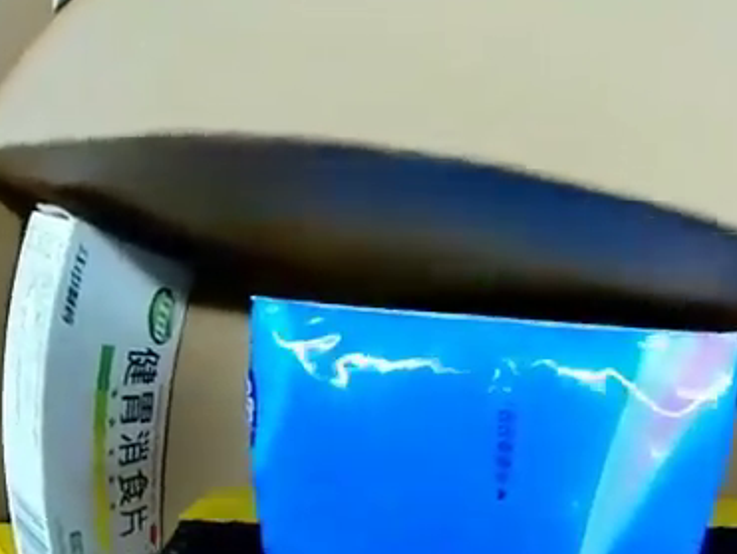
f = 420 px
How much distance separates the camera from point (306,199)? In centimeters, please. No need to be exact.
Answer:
7 cm or so.
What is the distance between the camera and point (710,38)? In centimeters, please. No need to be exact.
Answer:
It's about 5 cm away.
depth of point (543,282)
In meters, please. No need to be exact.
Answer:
That's 0.08 m.
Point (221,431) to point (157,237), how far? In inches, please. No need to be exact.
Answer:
About 3 in.
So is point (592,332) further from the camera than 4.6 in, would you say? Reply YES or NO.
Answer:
NO
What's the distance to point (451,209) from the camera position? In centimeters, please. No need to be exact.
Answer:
It's roughly 6 cm from the lens.
